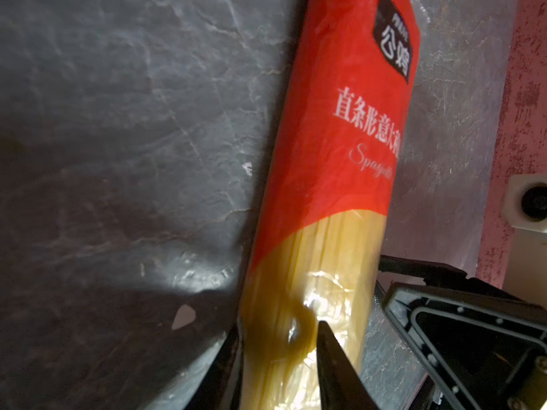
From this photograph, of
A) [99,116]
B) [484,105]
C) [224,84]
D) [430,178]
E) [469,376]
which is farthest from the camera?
[484,105]

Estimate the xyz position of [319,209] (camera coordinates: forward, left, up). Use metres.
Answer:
(0.090, -0.018, -0.002)

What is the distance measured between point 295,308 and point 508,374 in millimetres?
107

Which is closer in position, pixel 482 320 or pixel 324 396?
pixel 324 396

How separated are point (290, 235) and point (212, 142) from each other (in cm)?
4.4

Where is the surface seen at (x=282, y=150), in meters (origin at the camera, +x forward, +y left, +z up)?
(0.095, -0.004, 0.021)

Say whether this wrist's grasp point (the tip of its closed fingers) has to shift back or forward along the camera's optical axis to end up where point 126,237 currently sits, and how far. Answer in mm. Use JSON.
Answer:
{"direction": "back", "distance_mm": 20}

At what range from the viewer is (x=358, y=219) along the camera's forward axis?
0.098 m

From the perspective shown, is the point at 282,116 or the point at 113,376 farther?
the point at 282,116

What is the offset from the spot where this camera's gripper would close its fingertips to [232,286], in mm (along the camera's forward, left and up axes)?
(7, 20, 18)

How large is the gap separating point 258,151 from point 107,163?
0.053 meters

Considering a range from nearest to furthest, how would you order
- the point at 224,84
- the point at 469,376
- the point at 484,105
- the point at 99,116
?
the point at 99,116, the point at 224,84, the point at 469,376, the point at 484,105

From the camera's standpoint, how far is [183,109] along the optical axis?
0.079 meters

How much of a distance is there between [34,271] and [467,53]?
15.46 inches

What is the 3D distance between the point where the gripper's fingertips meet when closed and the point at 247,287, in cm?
2.3

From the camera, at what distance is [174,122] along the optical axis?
7.8 centimetres

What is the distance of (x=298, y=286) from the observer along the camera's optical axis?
0.088 metres

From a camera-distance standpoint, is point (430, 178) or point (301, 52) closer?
point (301, 52)

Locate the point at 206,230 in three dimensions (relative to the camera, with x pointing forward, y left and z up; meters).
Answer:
(0.090, 0.026, -0.009)

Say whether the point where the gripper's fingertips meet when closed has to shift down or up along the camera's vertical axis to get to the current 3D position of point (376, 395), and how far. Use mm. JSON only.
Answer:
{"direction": "down", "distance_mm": 122}

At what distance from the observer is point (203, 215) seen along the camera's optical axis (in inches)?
3.49

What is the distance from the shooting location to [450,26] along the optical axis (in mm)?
218

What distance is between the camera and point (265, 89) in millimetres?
98

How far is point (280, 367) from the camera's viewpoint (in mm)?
86

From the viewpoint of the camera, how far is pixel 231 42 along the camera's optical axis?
0.086 meters

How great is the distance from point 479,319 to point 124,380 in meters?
0.150

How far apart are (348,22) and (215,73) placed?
57 mm
